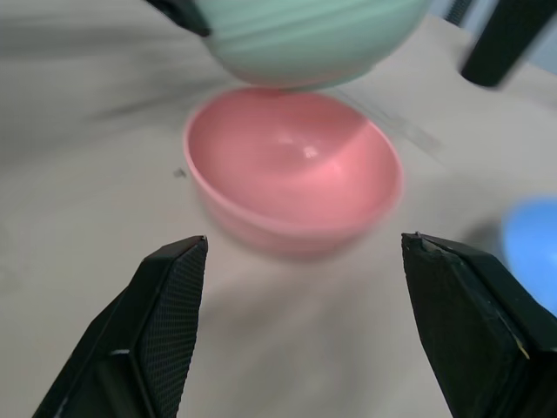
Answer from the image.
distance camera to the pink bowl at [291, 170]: 26.6cm
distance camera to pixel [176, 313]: 7.3cm
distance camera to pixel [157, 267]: 7.4cm
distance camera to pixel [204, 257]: 9.7cm
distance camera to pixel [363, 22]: 17.1cm
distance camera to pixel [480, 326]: 6.2cm
